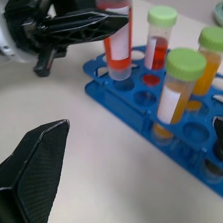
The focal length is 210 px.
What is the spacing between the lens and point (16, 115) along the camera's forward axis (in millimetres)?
284

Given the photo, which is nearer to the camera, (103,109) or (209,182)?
(209,182)

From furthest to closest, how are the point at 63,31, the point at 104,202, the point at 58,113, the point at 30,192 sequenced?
1. the point at 58,113
2. the point at 104,202
3. the point at 63,31
4. the point at 30,192

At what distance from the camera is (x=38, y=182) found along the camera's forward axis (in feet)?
0.23

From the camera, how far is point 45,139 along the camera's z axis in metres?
0.08

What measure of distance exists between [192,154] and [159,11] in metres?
0.17

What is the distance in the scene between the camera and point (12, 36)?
18.8 cm

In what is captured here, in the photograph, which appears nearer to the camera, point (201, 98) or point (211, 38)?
point (211, 38)

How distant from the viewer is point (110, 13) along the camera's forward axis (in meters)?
0.17

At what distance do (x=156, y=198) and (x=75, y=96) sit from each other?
181 mm

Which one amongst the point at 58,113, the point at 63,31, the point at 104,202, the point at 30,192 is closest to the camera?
the point at 30,192

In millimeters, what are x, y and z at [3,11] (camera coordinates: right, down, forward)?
(-91, -85, 179)

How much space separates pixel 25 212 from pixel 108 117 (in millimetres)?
229

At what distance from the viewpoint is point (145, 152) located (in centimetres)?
25.2

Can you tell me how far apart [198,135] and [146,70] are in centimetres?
11.4

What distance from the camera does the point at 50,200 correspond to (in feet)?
0.26

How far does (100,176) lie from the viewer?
0.23m

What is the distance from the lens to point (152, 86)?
0.26 meters

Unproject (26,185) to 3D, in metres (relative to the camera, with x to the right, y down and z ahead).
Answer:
(-0.025, 0.022, 0.062)

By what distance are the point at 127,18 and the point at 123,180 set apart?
164 millimetres

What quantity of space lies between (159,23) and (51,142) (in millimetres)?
204

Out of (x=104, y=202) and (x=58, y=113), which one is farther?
(x=58, y=113)

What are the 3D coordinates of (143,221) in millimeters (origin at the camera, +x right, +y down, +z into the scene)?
(31, 108, 199)
